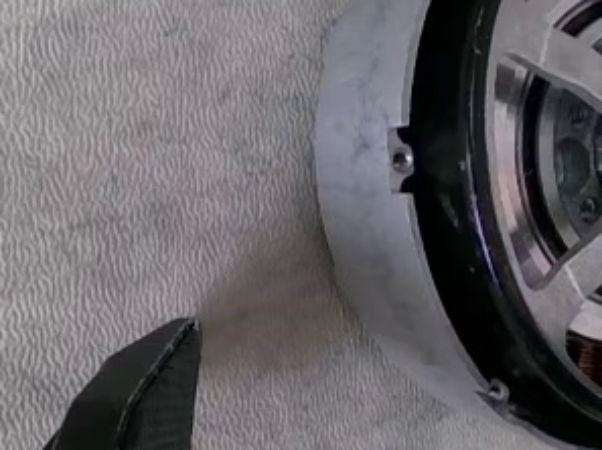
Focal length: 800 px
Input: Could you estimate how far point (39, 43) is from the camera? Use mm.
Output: The depth is 101 mm.
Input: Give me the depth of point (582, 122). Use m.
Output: Roughly 0.113 m from the viewpoint.
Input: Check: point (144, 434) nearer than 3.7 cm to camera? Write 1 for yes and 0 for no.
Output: 0
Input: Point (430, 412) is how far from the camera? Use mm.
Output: 129 mm.
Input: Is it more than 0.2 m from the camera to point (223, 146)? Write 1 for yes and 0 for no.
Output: 0
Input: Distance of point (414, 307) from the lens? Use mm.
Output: That's 106 mm.
